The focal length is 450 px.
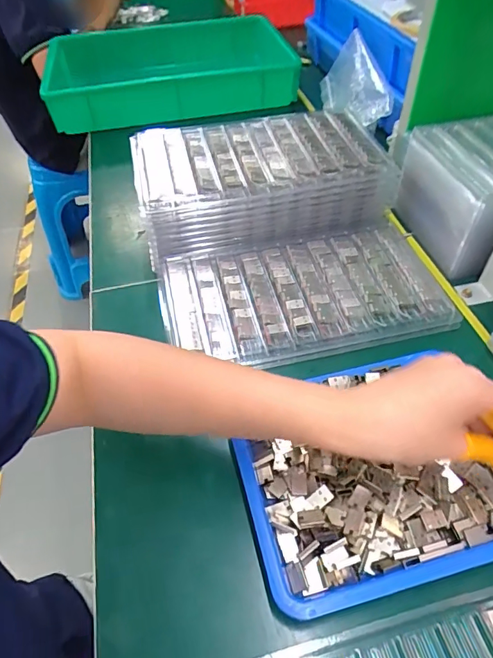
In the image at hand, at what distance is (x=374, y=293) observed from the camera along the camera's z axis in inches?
19.07

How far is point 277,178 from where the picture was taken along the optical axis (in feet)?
1.685

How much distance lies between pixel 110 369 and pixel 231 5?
119.5 cm

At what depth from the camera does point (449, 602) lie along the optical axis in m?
0.316

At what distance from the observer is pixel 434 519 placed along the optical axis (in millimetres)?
333

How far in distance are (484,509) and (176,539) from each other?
238 millimetres

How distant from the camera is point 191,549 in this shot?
366 millimetres

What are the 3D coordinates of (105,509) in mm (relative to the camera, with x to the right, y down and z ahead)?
(-111, 142, 359)

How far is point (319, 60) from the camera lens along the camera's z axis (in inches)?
35.95

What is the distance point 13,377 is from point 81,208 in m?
1.694

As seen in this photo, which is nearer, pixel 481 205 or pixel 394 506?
pixel 394 506

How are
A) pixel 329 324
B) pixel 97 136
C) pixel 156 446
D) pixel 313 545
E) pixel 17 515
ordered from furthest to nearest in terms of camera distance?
pixel 97 136 > pixel 17 515 > pixel 329 324 > pixel 156 446 > pixel 313 545

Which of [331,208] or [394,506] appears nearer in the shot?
[394,506]

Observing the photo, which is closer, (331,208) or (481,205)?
(481,205)

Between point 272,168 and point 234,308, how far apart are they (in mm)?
178

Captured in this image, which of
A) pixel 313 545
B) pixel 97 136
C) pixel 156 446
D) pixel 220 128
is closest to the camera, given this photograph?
pixel 313 545

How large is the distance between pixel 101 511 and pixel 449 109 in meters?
0.600

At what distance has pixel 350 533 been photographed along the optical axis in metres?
0.319

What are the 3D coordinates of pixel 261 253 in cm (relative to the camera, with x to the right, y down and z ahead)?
(1.8, -8.9, 53.7)

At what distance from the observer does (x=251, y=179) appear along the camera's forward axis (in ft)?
1.680

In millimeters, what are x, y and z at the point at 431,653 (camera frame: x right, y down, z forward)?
(119, 209, 294)

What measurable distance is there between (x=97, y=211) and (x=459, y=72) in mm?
494

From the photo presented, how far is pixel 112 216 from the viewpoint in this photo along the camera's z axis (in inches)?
24.46
